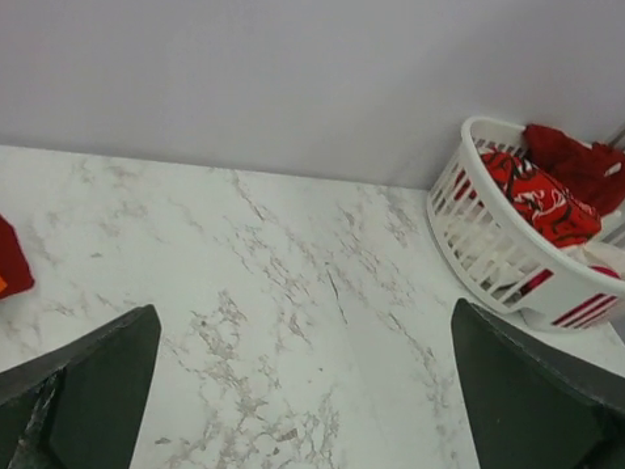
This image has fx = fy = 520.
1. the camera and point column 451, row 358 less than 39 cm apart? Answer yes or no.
No
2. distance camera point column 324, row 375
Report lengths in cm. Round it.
59 cm
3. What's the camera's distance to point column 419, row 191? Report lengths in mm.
916 mm
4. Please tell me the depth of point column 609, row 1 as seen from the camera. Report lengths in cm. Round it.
71 cm
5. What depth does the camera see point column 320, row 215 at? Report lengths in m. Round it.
0.77 m
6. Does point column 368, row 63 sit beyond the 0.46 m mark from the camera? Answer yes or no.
Yes
